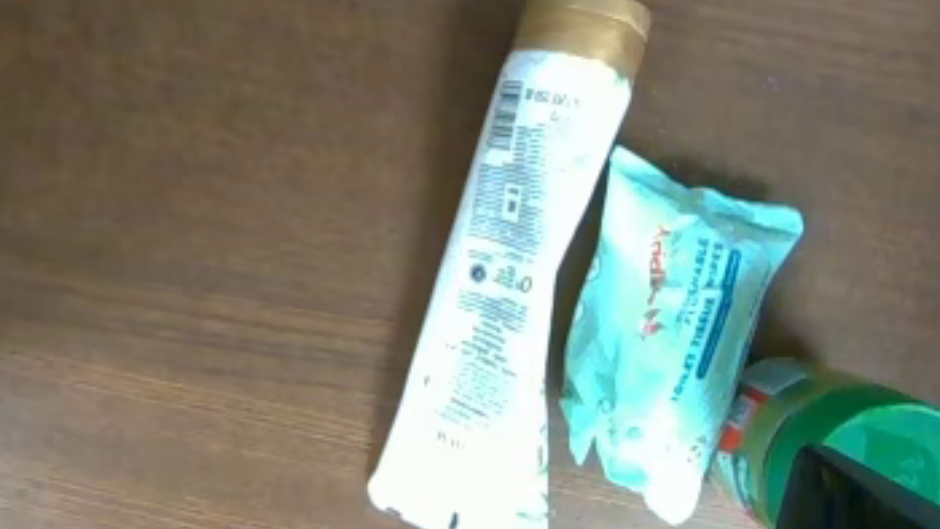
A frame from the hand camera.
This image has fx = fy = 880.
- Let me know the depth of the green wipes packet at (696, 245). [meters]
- 0.320 meters
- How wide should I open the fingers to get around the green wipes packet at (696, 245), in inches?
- 2.5 inches
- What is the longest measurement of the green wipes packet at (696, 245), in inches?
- 4.6 inches
